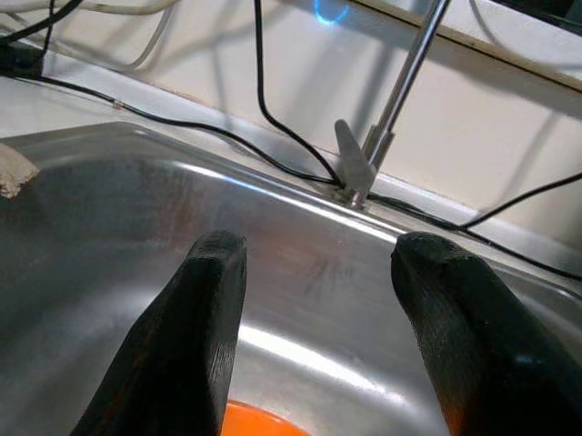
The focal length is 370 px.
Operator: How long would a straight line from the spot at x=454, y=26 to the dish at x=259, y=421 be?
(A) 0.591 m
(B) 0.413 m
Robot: (B) 0.413 m
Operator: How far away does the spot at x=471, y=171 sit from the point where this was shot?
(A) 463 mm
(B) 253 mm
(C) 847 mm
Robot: (A) 463 mm
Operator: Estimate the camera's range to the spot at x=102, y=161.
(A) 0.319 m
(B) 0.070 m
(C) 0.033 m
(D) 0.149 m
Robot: (A) 0.319 m
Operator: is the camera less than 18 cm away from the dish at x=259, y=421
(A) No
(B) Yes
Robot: (A) No
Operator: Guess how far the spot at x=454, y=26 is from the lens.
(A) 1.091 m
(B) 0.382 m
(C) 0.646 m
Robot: (B) 0.382 m
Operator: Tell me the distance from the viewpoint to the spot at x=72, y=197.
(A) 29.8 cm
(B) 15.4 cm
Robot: (A) 29.8 cm
